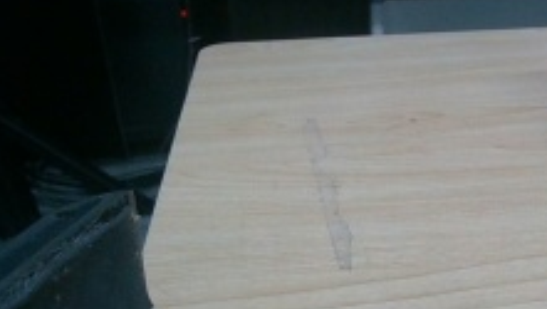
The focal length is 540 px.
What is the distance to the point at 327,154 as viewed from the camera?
0.326m

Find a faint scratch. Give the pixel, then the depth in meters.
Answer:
(327, 196), 0.288 meters

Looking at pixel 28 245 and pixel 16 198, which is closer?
pixel 28 245

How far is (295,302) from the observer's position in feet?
0.735

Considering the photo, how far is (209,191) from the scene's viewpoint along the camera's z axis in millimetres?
304

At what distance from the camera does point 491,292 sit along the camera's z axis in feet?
0.700

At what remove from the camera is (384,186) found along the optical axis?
290mm

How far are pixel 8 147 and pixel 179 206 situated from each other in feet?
2.680

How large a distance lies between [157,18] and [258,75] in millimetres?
985

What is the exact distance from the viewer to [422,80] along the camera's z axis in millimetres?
414

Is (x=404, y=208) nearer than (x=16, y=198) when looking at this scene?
Yes

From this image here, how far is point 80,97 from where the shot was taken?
56.45 inches

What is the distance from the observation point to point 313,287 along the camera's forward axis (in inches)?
9.07

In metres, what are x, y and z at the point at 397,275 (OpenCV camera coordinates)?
(0.055, 0.054, 0.230)

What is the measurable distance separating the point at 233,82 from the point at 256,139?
0.101 m

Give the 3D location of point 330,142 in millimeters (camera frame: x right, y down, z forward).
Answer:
(37, -8, 340)

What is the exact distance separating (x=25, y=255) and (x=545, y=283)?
0.683 feet

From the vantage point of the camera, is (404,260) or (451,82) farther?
(451,82)
